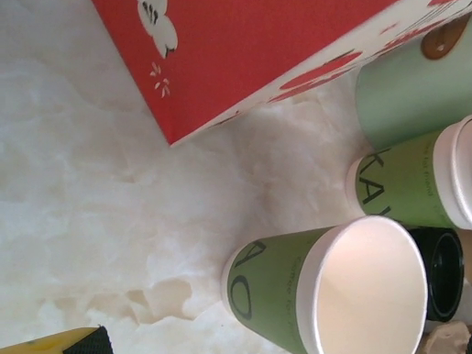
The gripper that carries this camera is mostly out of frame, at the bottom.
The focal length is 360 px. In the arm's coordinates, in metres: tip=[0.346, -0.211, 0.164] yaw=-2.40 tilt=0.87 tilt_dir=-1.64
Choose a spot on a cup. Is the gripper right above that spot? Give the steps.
Cup: pixel (356, 301)
Spot straight below the gripper: (118, 294)
Gap right in the image ≈ 0.126 m
Gap up in the image ≈ -0.007 m
Image right, in the arm's axes = (cos(yaw), sin(yaw)) = (cos(-2.40), sin(-2.40)) = (-0.737, -0.675)
Image up, in the arm's axes = (-sin(yaw), cos(yaw)) = (0.675, -0.737)
Move = gap right · image right + gap up · image up = 0.126 · (-0.737, -0.675) + (-0.007) · (0.675, -0.737) = (-0.098, -0.080) m
New position = tip + move = (0.346, -0.211) + (-0.098, -0.080) = (0.248, -0.291) m
Length of the move = √((-0.098)² + (-0.080)²) = 0.127 m
Lined up (within 0.02 m)? 0.127 ≥ 0.02, so no
